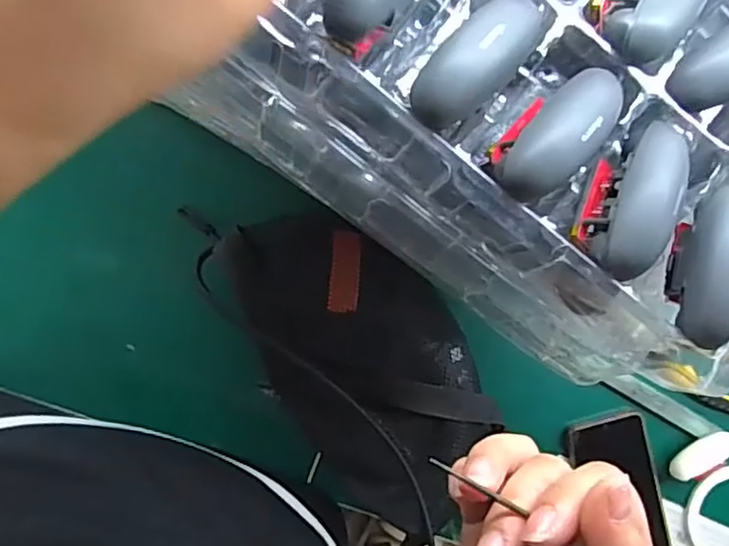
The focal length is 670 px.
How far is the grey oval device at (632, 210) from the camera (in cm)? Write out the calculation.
Opposite edges: (684, 133), (610, 275)
Real size ≈ 6.3 cm
Size in the image = sqrt((684 - 610)^2 + (275 - 133)^2) = 160 px
Distance from the camera = focal length * real size / size in the image = 670 * 6.3 / 160 = 26.4 cm
